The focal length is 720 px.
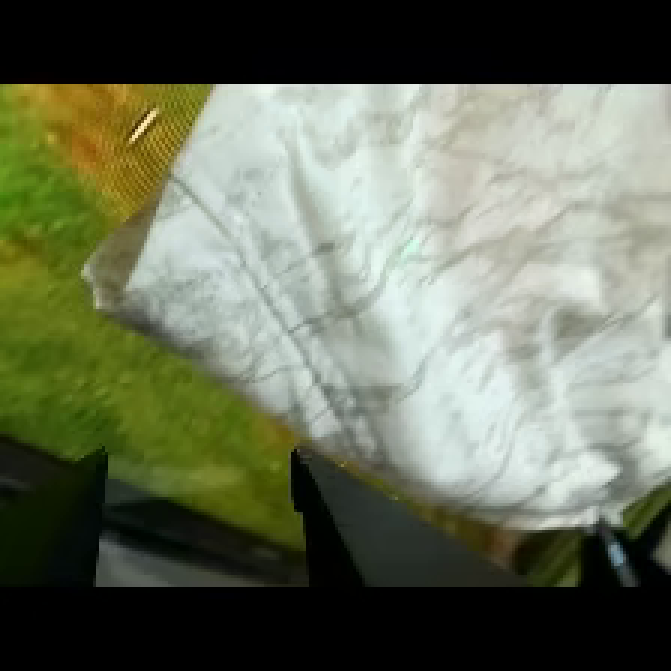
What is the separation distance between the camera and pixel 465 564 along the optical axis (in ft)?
0.351

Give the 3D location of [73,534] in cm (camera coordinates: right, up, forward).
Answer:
(-4.3, -3.4, 12.9)

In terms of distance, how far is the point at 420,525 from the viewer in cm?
12.2

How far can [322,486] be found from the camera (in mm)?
139

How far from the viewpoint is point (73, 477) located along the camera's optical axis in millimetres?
140

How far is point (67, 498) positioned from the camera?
0.421 ft

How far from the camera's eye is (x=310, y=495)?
0.478 ft

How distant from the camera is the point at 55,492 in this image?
131 millimetres

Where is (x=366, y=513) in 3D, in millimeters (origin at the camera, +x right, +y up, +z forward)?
(10, -29, 126)

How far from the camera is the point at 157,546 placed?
0.974ft

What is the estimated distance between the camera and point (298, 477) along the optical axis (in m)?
0.158

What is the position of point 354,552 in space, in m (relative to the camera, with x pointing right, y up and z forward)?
(0.008, -0.034, 0.119)
